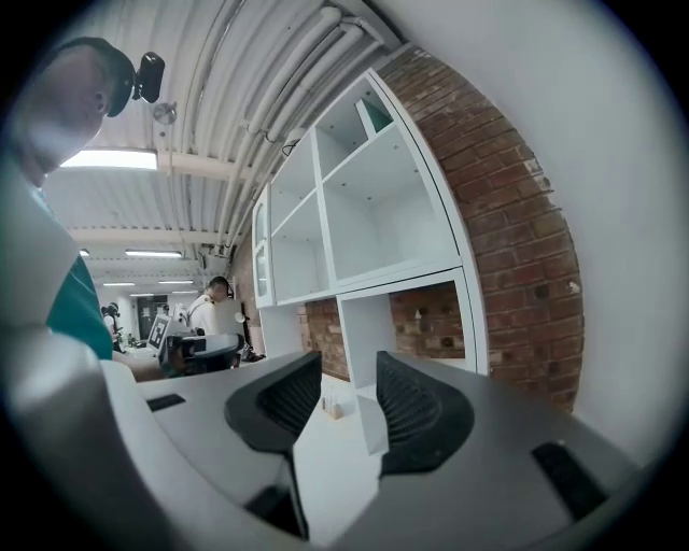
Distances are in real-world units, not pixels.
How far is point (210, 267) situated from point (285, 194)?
14.291 feet

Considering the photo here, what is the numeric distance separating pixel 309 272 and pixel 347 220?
438 millimetres

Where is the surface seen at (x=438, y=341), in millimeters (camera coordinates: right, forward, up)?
(309, 498, -230)

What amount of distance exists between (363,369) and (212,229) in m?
3.746

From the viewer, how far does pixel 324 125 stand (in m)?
0.485

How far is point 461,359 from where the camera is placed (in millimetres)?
377

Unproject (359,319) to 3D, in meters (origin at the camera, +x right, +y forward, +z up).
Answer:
(0.026, 0.417, -0.116)

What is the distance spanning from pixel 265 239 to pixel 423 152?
0.729 meters

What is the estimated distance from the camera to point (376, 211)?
579mm

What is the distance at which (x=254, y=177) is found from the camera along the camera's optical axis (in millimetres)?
1322

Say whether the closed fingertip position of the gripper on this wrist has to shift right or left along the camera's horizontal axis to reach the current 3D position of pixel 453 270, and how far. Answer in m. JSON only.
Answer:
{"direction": "right", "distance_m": 0.162}

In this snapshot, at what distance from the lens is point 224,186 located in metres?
1.743

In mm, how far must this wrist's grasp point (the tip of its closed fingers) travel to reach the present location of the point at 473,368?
228

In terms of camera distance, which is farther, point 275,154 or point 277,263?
point 275,154

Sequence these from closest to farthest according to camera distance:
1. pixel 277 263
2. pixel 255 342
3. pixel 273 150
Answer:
pixel 277 263 < pixel 273 150 < pixel 255 342

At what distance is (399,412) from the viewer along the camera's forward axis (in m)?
0.074

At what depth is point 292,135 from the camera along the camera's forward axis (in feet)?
2.442

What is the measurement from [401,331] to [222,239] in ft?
10.295

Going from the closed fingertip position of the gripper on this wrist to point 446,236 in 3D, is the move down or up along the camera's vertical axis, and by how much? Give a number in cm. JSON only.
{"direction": "up", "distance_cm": 11.2}

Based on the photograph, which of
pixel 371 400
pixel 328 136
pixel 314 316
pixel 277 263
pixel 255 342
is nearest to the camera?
pixel 371 400

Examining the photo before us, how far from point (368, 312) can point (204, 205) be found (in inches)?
118.65

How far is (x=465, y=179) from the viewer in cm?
42.1

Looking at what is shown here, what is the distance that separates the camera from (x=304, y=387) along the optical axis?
7.7cm

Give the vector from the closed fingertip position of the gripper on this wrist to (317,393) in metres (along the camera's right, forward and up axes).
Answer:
(-0.013, -0.018, -0.022)

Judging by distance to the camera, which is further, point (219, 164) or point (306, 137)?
point (219, 164)

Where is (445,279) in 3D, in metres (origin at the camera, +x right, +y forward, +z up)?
(0.146, 0.226, -0.006)

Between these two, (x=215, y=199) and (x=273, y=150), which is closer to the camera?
(x=273, y=150)
